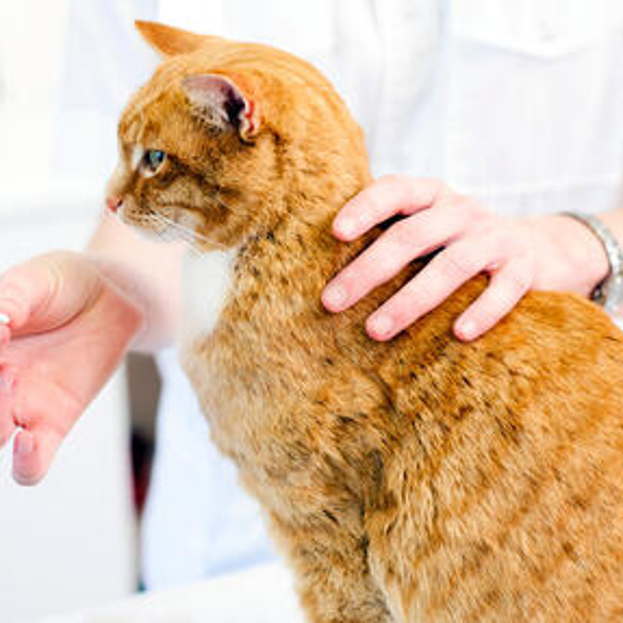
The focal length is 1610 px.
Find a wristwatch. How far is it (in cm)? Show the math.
Location: (617, 265)
Endpoints: (591, 215), (619, 307)
Size in the image = √((619 - 591)² + (307 - 215)²) = 96 px
True size ≈ 6.0 cm
Depth = focal length · true size / size in the image = 1610 · 6.0 / 96 = 100.6 cm
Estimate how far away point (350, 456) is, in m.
0.809
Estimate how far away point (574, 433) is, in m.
0.785
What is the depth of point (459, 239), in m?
0.840
